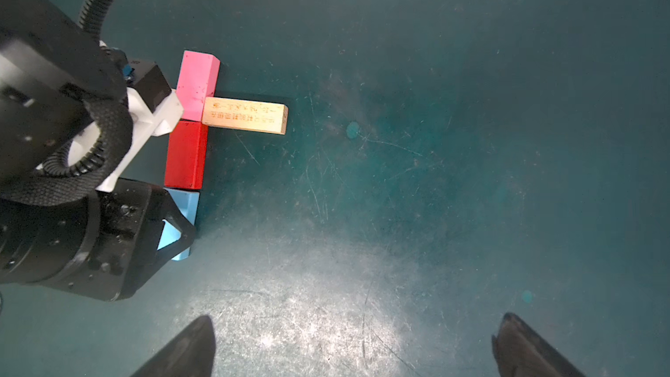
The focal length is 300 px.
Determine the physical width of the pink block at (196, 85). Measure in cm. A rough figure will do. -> 3 centimetres
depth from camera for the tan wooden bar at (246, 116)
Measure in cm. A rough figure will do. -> 28 centimetres
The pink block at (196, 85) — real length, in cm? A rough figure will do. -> 6 centimetres
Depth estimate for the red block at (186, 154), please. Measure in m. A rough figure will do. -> 0.28 metres
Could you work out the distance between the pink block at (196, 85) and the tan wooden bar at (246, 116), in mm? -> 56 millimetres
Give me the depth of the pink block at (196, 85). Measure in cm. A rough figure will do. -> 28 centimetres
